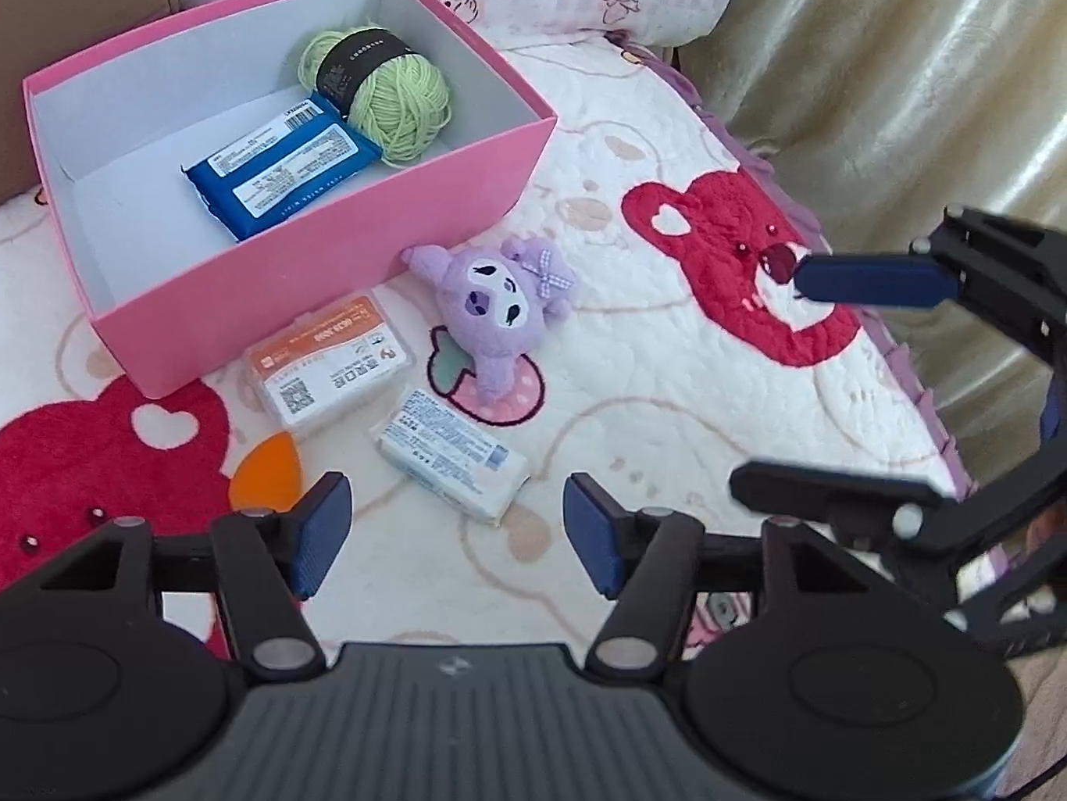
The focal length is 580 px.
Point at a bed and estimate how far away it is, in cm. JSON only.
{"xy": [642, 413], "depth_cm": 37.3}
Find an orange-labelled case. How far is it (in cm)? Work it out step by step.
Pixel: (327, 364)
Edges: (261, 400), (392, 327)
Apparent size = √((392 - 261)² + (400 - 327)²) = 150 px
Real size ≈ 8.6 cm
Distance = focal length × real size / apparent size = 580 × 8.6 / 150 = 33.3 cm
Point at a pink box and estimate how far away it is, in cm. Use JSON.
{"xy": [321, 265], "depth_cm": 30.9}
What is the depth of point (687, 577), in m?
0.078
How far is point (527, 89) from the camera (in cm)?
33.8
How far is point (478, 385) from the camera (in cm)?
35.4
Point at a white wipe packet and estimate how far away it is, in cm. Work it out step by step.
Pixel: (452, 453)
Edges: (391, 416), (515, 499)
Apparent size = √((515 - 391)² + (499 - 416)²) = 149 px
Real size ≈ 8.4 cm
Distance = focal length × real size / apparent size = 580 × 8.4 / 149 = 32.7 cm
